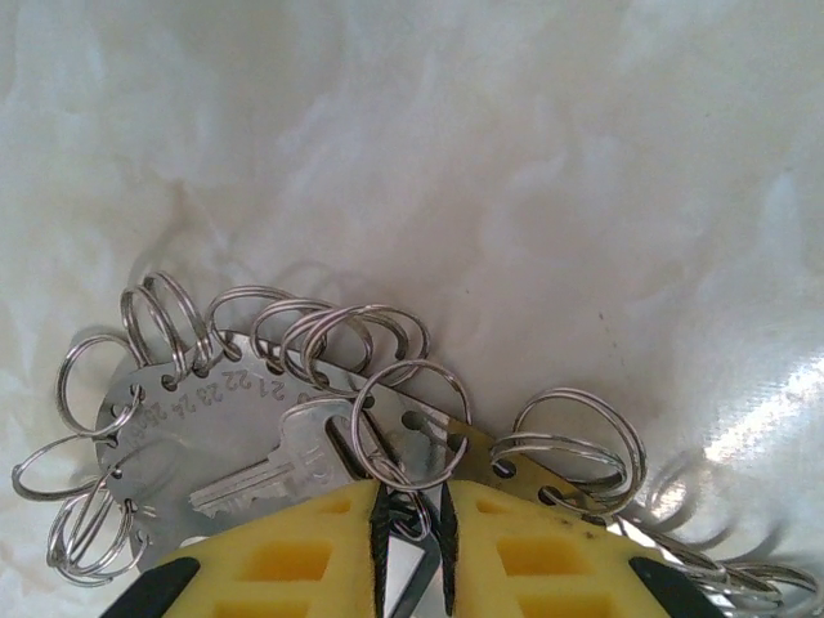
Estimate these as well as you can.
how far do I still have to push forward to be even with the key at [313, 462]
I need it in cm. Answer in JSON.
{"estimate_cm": 1.3}
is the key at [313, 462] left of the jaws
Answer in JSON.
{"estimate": true}
